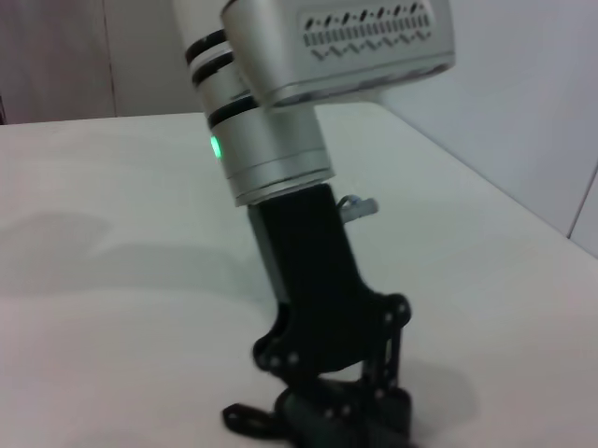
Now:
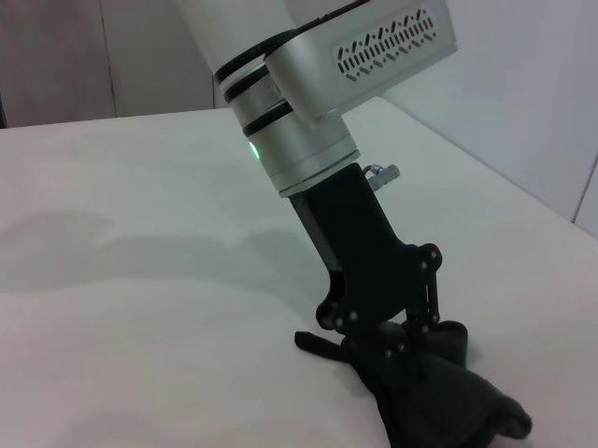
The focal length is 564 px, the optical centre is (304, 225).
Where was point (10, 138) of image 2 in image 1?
[10, 135]
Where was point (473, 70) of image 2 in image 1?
[473, 81]
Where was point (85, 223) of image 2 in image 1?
[80, 224]
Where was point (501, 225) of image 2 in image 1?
[497, 237]
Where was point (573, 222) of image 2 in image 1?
[568, 238]
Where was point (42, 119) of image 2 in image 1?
[41, 116]
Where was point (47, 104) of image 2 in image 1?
[46, 100]
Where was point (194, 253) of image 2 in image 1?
[189, 257]
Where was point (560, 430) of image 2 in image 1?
out of view
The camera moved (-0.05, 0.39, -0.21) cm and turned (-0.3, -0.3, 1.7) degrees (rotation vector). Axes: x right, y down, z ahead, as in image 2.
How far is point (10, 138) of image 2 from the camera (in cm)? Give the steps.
Match in image 1: (10, 135)
Lens distortion: small
Corrected for the turn = (10, 135) rotated by (0.3, 0.3, -1.7) degrees = (11, 141)
Shift in y = 141 − 138 = 3 px, too small to triangulate
Depth ≈ 64.6 cm
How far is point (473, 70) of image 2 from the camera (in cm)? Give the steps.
Match in image 1: (473, 81)
Lens distortion: small
Corrected for the turn = (473, 81) rotated by (0.3, 0.3, -1.7) degrees = (472, 73)
Shift in y = 73 − 70 = 3 px, too small to triangulate
Depth ≈ 67.5 cm
